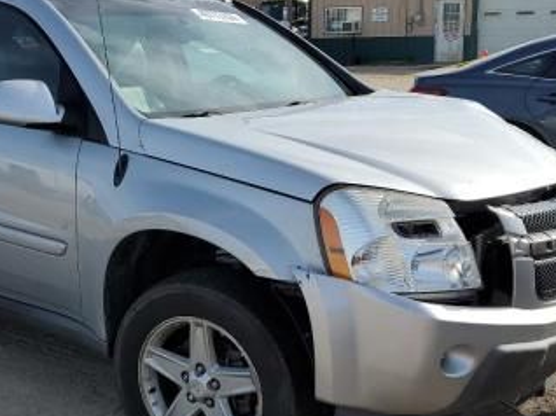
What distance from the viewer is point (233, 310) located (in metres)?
2.97

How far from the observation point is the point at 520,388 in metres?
3.03

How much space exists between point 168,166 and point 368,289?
0.92 metres

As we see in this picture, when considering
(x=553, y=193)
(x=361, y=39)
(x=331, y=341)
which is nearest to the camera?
(x=331, y=341)

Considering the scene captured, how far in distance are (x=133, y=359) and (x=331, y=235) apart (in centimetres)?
98

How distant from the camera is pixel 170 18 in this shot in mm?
4141

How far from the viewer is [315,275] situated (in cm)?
280

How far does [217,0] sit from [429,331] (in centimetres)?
259

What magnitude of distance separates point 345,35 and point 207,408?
31987 millimetres

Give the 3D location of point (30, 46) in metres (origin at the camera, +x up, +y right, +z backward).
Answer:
(0.70, -1.07, -3.81)

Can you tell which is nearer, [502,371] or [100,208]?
[502,371]

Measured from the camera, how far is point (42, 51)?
3.76 meters

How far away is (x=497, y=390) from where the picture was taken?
9.58ft

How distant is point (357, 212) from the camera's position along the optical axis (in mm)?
2811

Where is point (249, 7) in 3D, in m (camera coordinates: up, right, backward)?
(1.07, -0.16, -4.83)

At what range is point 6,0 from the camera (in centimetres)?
394

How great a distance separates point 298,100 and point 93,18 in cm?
98

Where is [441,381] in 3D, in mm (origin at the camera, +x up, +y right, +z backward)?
(-527, 492, -2765)

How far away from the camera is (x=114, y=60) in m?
3.66

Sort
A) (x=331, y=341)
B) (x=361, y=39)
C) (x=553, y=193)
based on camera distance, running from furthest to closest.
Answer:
(x=361, y=39)
(x=553, y=193)
(x=331, y=341)

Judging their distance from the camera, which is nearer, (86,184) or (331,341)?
(331,341)

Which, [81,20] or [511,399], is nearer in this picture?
[511,399]

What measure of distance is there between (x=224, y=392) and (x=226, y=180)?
2.41 ft
